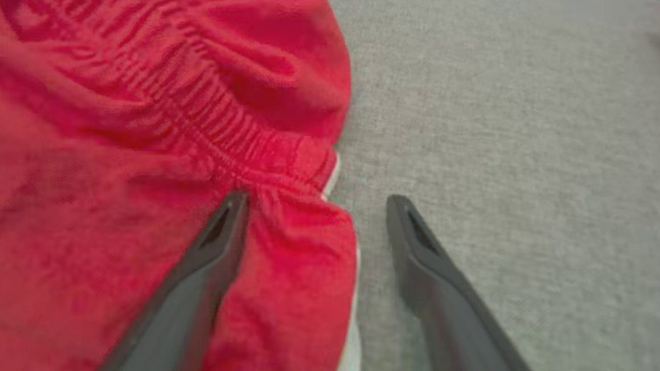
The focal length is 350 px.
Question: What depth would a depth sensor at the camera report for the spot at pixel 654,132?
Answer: About 13.1 cm

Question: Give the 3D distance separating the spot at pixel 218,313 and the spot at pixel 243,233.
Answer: About 2.1 cm

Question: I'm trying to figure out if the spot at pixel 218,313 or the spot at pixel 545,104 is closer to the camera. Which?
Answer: The spot at pixel 218,313

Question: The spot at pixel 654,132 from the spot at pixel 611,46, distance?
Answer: About 6.2 cm

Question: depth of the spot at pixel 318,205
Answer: About 9.5 cm

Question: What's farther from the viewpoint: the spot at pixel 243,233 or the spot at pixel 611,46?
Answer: The spot at pixel 611,46

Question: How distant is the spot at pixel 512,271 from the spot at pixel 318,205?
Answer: About 5.6 cm

